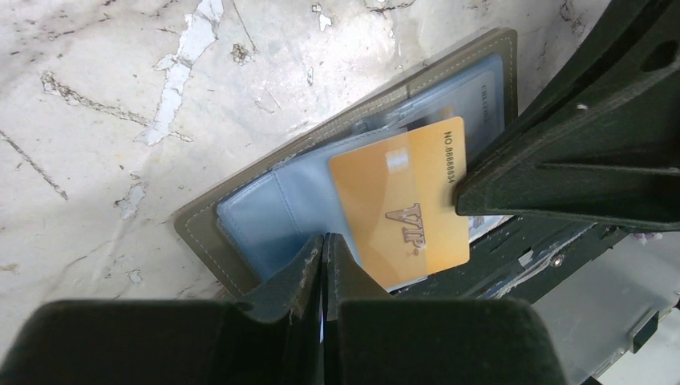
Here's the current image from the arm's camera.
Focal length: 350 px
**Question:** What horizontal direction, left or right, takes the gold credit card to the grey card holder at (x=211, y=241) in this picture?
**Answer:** Left.

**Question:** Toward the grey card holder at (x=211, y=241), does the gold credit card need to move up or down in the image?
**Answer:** Down.

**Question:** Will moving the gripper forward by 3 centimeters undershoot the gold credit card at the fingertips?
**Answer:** No.

